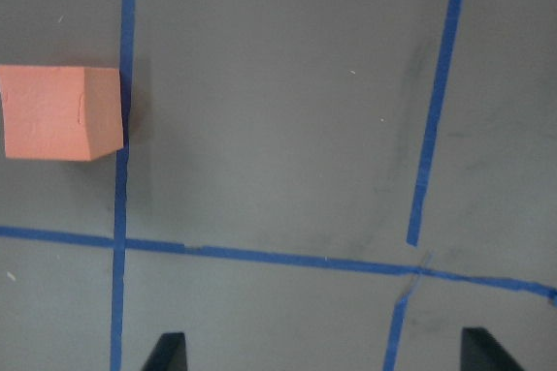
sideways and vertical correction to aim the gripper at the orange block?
left: 160 mm, then up: 88 mm

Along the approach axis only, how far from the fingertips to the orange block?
about 142 mm

